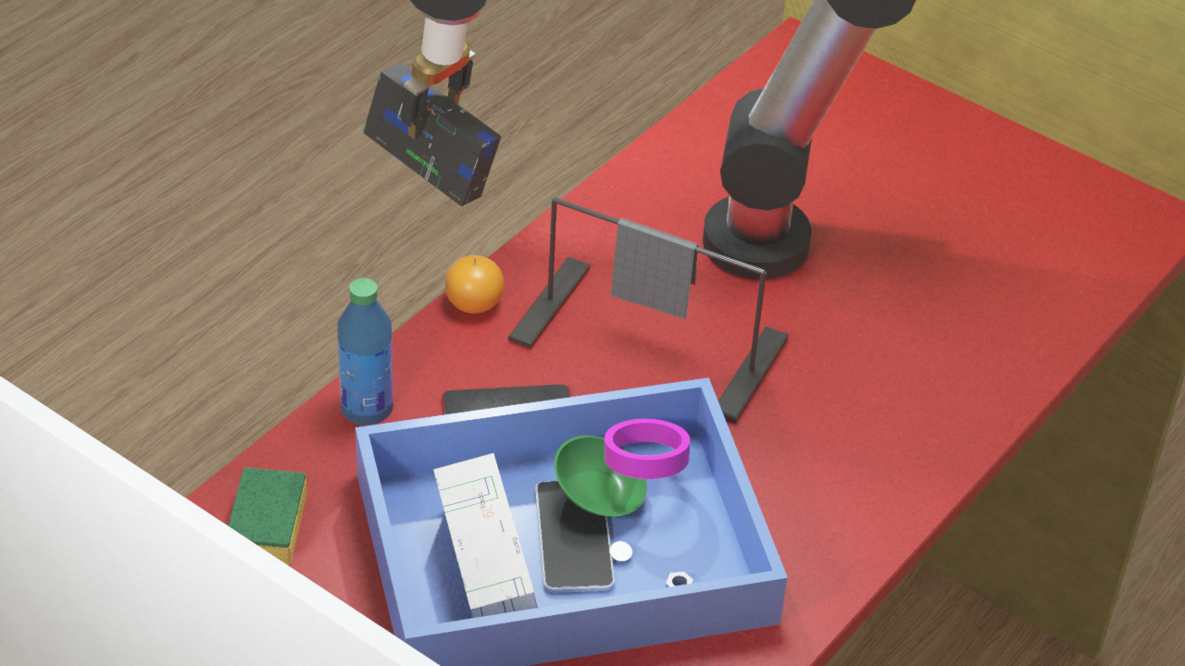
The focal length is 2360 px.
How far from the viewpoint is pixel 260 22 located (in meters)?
4.708

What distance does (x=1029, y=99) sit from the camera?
310.4cm

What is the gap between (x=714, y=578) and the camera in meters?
2.532

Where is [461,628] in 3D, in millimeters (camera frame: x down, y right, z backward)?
(297, -132, -2375)

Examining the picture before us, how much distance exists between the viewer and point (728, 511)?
2.597 metres

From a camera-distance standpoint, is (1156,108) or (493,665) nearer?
(493,665)

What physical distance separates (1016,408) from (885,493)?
21.7 centimetres

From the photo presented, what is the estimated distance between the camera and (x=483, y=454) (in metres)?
2.632

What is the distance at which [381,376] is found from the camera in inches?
103.80

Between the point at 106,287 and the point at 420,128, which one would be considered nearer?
the point at 420,128

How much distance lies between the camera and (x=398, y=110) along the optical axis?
2.890m

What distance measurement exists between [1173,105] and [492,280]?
89.2cm

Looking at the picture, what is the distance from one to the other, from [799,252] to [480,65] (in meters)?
1.870

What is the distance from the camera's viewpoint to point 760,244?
2881mm

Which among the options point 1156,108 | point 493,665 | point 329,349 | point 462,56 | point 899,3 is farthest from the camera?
point 329,349

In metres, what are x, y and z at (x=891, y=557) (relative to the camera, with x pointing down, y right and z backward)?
(0.244, 0.324, -2.569)

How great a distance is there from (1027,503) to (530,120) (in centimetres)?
141.9
